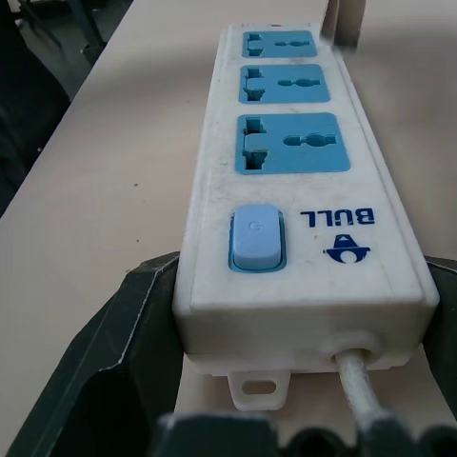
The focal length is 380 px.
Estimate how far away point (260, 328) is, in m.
0.079
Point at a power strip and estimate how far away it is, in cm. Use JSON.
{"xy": [304, 268], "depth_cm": 8.1}
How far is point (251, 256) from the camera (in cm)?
8.0
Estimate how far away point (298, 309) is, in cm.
7.6
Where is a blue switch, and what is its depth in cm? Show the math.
Location: (257, 228)
Edge pixels: (231, 237), (281, 237)
Apparent span = 281 − 231 = 50 px
Actual span ≈ 1.1 cm
Distance from the camera = focal length × actual span ÷ apparent span = 380 × 1.1 ÷ 50 = 8.4 cm
